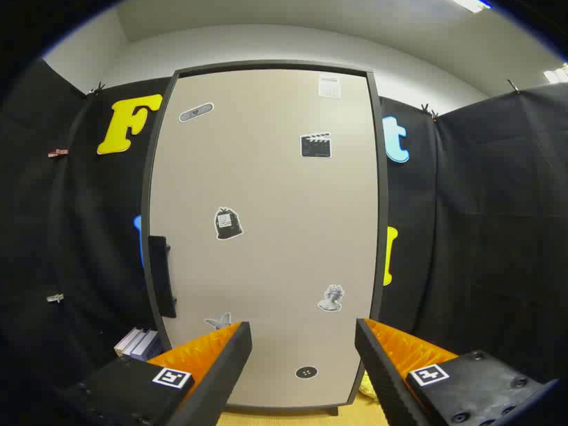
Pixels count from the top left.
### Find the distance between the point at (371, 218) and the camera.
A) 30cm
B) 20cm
A

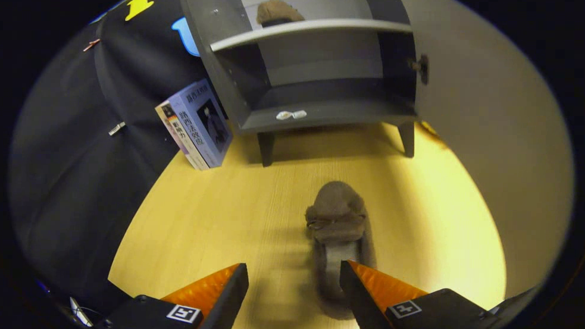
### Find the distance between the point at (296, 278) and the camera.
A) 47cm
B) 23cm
B

